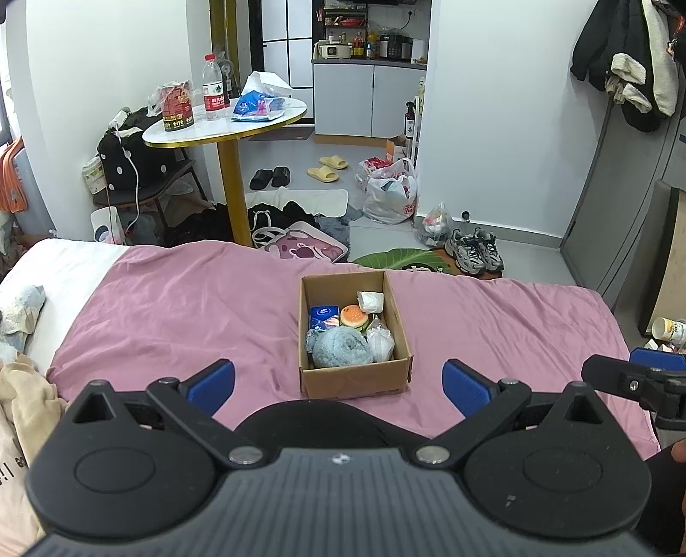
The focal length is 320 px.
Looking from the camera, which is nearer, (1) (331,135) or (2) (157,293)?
(2) (157,293)

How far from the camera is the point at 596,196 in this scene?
1.115 m

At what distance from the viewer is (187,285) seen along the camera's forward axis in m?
0.625

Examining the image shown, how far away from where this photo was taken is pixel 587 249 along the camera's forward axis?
120.9 cm

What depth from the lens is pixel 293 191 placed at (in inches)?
70.33

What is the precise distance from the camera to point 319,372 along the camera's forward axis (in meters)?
0.392

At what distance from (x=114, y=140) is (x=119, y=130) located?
0.179ft

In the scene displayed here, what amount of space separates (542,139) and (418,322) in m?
1.215

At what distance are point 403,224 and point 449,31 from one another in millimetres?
973

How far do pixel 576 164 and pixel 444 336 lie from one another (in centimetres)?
132.3

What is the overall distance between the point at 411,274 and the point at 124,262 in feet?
2.253

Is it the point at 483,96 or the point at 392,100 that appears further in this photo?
the point at 392,100

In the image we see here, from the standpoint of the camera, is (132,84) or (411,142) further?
(411,142)

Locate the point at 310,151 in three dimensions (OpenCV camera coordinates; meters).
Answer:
(-0.226, -1.044, 2.313)

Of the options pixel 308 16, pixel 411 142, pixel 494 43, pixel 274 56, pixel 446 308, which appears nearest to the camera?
pixel 446 308

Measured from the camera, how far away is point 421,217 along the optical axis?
1502 millimetres

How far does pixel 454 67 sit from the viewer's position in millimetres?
1038

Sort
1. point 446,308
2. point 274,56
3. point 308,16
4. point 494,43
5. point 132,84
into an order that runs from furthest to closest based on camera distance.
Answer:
point 274,56 > point 308,16 > point 132,84 > point 494,43 > point 446,308

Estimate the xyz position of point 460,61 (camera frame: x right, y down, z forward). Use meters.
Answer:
(0.503, -0.934, 1.008)

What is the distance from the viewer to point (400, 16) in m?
1.870

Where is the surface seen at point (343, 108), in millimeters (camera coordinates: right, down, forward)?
(33, -1382, 2210)

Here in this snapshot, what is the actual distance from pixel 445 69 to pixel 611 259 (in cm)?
108.9

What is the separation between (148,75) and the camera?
1.039 metres
